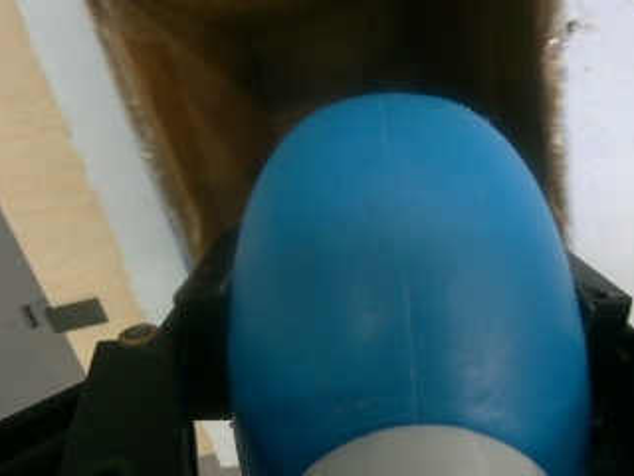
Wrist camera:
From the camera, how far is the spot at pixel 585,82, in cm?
Roughly 24.0 centimeters from the viewpoint.

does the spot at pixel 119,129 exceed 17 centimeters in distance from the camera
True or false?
True.

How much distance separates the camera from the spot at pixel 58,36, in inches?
Roughly 10.4 inches.

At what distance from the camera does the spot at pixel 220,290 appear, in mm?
It's about 77 millimeters away.

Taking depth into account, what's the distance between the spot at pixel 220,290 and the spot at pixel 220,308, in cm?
Somewhere around 0.3 centimeters.

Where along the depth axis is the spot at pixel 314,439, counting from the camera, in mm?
I'd estimate 61 millimeters.

